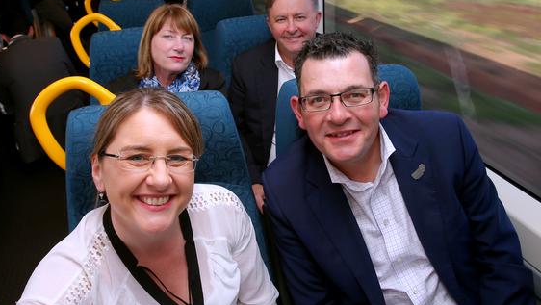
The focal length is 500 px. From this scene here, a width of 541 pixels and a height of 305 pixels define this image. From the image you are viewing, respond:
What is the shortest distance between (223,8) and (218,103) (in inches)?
88.7

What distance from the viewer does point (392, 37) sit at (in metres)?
2.45

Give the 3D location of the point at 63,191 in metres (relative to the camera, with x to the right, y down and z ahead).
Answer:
(-1.32, 0.25, 3.26)

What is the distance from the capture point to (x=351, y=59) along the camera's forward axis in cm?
126

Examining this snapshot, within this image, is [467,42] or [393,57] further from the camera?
[393,57]

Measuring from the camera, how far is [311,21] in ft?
7.30

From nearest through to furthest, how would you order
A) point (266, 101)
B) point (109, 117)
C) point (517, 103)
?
point (109, 117), point (517, 103), point (266, 101)

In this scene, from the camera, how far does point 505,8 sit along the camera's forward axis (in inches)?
62.9

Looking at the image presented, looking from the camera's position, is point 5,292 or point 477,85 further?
point 5,292

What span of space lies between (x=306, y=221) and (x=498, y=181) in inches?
28.8

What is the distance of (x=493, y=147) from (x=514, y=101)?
19 centimetres

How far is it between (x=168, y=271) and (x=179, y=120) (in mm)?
337

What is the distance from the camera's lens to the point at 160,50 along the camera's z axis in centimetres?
219

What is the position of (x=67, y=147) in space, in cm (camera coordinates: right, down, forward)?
(-50, -1, 125)

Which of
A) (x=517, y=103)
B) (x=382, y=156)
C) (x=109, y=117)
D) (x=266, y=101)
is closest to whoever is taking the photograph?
(x=109, y=117)

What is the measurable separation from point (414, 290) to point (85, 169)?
2.95 ft

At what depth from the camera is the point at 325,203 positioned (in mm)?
1323

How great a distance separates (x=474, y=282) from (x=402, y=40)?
132 centimetres

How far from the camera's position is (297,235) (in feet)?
4.34

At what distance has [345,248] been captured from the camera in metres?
1.30

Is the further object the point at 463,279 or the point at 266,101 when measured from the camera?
the point at 266,101

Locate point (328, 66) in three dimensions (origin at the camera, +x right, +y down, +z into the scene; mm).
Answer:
(146, -214, 1254)

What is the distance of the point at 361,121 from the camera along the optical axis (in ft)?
4.08
